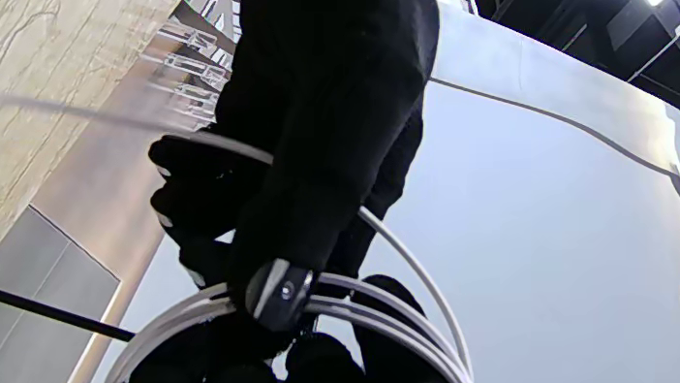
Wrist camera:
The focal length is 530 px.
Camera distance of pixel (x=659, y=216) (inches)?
Around 44.0 inches.
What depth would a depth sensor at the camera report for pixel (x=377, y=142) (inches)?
Close to 5.3 inches.
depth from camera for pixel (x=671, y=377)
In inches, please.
34.3 inches from the camera.
